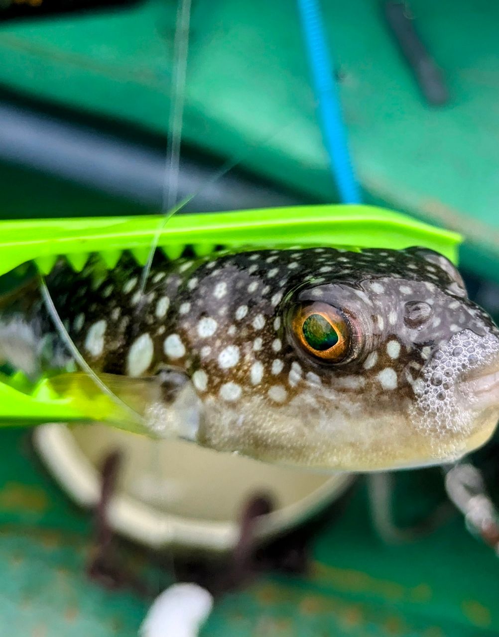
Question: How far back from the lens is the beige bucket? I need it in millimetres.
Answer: 513 mm.

